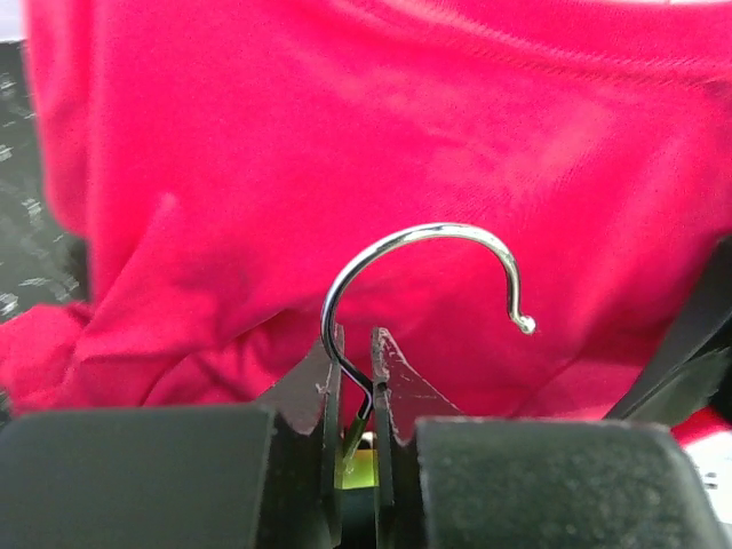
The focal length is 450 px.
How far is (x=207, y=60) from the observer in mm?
195

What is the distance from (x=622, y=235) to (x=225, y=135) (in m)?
0.20

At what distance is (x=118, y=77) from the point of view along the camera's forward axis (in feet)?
0.66

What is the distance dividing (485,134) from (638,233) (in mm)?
82

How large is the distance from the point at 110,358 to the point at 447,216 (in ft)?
0.99

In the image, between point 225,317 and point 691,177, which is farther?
point 225,317

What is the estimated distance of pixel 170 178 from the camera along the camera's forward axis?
0.25 metres

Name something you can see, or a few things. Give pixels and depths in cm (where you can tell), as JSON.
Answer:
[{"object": "hanger hook", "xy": [423, 232]}, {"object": "dark tabletop", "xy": [21, 239], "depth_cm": 42.1}]

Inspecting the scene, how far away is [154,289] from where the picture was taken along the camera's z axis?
33.0 centimetres

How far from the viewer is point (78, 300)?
0.42 metres

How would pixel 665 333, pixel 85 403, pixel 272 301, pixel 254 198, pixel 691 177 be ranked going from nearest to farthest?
pixel 691 177, pixel 665 333, pixel 254 198, pixel 272 301, pixel 85 403

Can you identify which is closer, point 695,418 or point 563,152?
point 563,152

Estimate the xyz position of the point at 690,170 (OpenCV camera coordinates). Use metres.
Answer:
(0.126, -0.042, 0.172)

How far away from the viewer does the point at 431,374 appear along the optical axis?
1.007 feet

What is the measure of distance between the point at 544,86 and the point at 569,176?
0.04 m

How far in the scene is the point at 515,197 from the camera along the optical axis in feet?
0.66

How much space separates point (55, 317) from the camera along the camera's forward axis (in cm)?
38.8

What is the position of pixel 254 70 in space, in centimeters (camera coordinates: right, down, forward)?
(-5.0, -9.2, 19.6)
